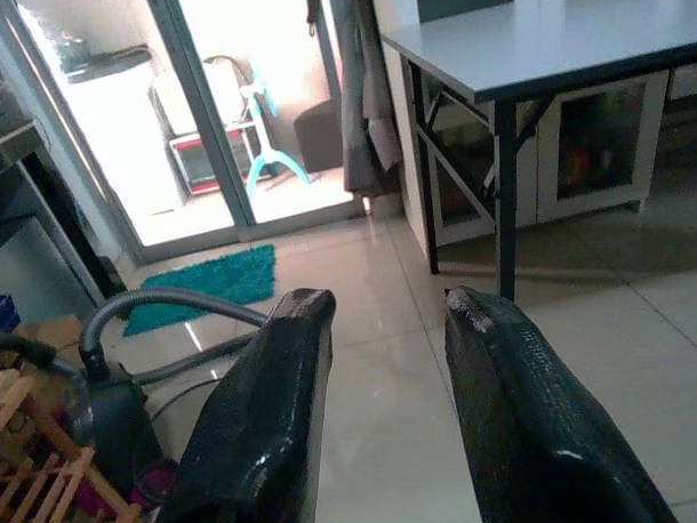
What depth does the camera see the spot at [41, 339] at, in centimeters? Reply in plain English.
Measured from the camera, the spot at [41, 339] is 104.4 cm away.

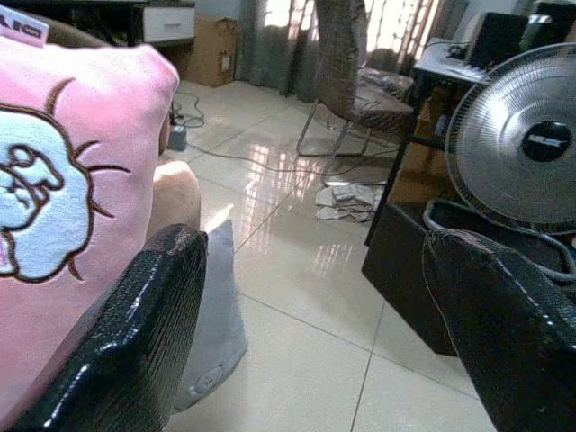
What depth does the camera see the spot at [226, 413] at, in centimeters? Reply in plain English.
Measured from the camera, the spot at [226, 413] is 81.4 cm away.

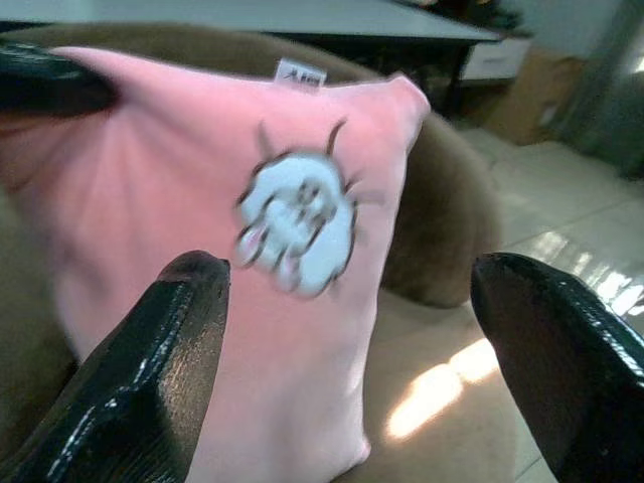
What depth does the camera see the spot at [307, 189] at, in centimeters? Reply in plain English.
Measured from the camera, the spot at [307, 189] is 22.8 cm away.

